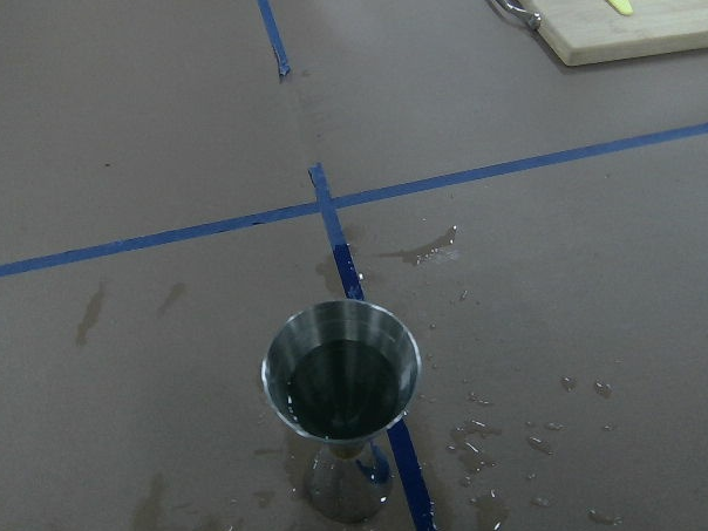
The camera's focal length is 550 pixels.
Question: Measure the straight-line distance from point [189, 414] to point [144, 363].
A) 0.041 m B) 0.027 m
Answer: A) 0.041 m

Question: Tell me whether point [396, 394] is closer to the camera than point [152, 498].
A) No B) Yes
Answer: B) Yes

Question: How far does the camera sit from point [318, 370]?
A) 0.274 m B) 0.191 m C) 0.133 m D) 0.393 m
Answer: B) 0.191 m

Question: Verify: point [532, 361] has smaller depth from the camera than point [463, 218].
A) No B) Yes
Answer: B) Yes

